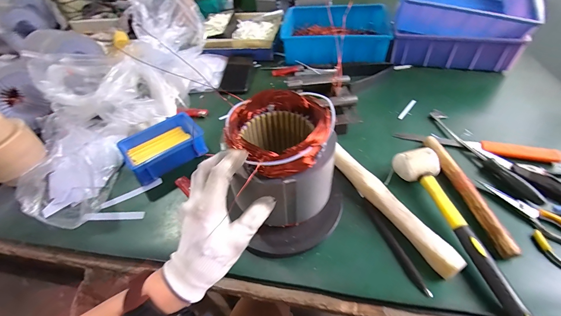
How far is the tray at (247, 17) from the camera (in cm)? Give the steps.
Edge pixels: (207, 38), (274, 38)
Real size ≈ 20.5 cm
Apparent size = 274 - 207 = 67 px
Focal length ≈ 280 px
Distance = focal length * real size / apparent size = 280 * 20.5 / 67 = 85.7 cm
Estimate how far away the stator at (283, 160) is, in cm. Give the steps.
Edge pixels: (278, 88), (278, 227)
Real size ≈ 20.3 cm
Apparent size = 227 - 88 = 139 px
Distance = focal length * real size / apparent size = 280 * 20.3 / 139 = 40.9 cm
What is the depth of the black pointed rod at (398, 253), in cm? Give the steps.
Edge pixels: (362, 197), (429, 297)
Real size ≈ 17.6 cm
Apparent size = sqrt((429 - 362)^2 + (297 - 197)^2) = 120 px
Distance = focal length * real size / apparent size = 280 * 17.6 / 120 = 41.1 cm
